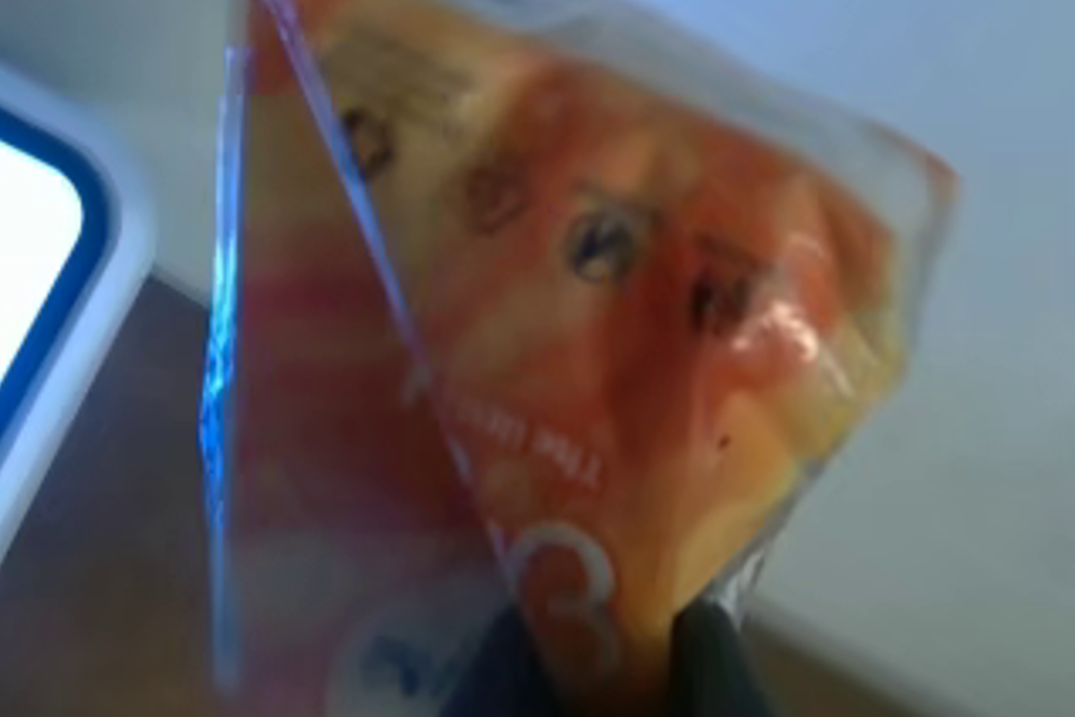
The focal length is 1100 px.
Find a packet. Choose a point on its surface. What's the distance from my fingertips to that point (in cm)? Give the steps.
Where the fingertips would meet: at (589, 669), depth ≈ 9.5 cm
Packet: at (576, 248), depth ≈ 7.7 cm
Forward = object depth - fingertip depth = 7.7 - 9.5 = -1.8 cm
Right of the fingertips ≈ -0.1 cm
Down from the fingertips ≈ -3.6 cm
Total distance = sqrt(forward^2 + right^2 + down^2) = sqrt((-1.8)^2 + (-0.1)^2 + (-3.6)^2) = 4.0 cm
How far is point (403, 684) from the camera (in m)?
0.094
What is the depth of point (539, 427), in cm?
7.7
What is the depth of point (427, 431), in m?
0.086
